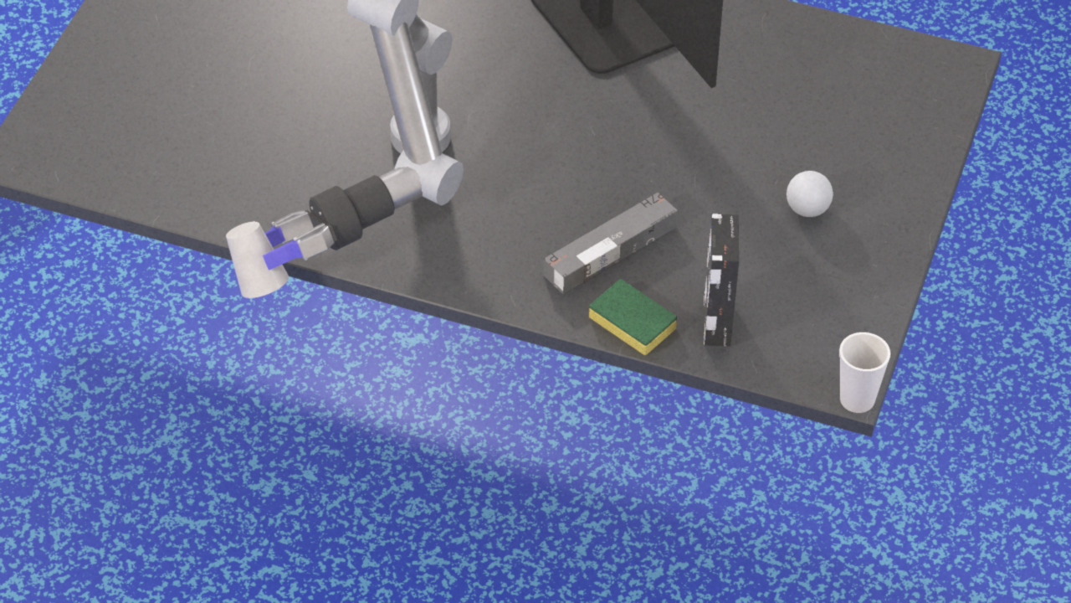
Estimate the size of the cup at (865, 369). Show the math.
Physical span ~ 10.9 cm
Edge pixels: (865, 332), (865, 411)
Span in pixels = 411 - 332 = 79 px
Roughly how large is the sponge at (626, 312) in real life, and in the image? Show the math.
Physical span ~ 11.3 cm
Edge pixels: (600, 294), (664, 338)
Span in pixels = sqrt((664 - 600)**2 + (338 - 294)**2) = 78 px
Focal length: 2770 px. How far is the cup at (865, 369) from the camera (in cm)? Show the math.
Depth = focal length * physical span / span in pixels = 2770 * 10.9 / 79 = 382.2 cm
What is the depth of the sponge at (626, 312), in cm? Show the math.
Depth = focal length * physical span / span in pixels = 2770 * 11.3 / 78 = 401.3 cm
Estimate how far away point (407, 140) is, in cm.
386.8
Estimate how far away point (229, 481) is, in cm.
464.6
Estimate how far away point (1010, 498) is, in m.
4.64
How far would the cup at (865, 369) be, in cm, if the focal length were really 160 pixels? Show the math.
Depth = focal length * physical span / span in pixels = 160 * 10.9 / 79 = 22.1 cm
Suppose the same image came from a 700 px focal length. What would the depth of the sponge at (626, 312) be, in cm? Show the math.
Depth = focal length * physical span / span in pixels = 700 * 11.3 / 78 = 101.4 cm
